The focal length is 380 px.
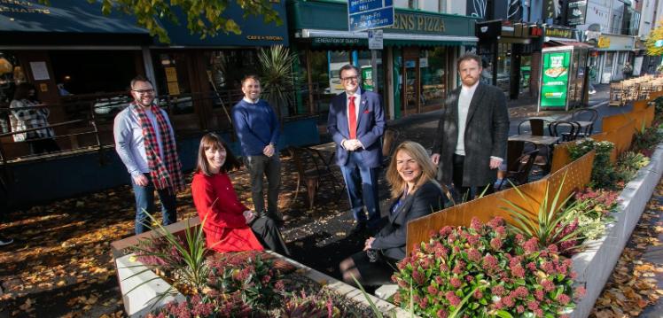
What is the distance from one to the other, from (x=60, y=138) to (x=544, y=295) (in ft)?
27.1

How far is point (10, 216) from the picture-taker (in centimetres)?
523

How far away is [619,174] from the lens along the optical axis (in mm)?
3816

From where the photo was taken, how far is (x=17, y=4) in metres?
6.05

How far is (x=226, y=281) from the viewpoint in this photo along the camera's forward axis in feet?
6.69

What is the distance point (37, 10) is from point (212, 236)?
6.08 meters

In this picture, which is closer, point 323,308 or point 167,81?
point 323,308

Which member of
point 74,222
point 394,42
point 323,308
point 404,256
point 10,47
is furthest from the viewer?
point 394,42

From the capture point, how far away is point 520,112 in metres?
14.3

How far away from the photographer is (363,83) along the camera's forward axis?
521 inches

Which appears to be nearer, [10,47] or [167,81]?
[10,47]

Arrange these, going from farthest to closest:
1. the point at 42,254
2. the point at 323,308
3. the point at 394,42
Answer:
the point at 394,42 > the point at 42,254 > the point at 323,308

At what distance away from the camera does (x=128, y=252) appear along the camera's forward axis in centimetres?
262

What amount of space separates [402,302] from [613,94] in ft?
61.1

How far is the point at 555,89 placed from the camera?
44.3ft

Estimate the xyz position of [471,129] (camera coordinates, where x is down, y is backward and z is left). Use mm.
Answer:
(-256, -3297, -1231)

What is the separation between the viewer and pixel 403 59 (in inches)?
542

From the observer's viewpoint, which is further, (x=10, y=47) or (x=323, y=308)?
(x=10, y=47)

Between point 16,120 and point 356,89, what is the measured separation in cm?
592

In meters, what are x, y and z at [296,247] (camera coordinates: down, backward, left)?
(0.93, -3.96, 0.37)

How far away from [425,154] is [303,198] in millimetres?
3157

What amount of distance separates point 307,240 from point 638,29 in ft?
174

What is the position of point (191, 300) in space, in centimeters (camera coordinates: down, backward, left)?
(68, -181, 68)
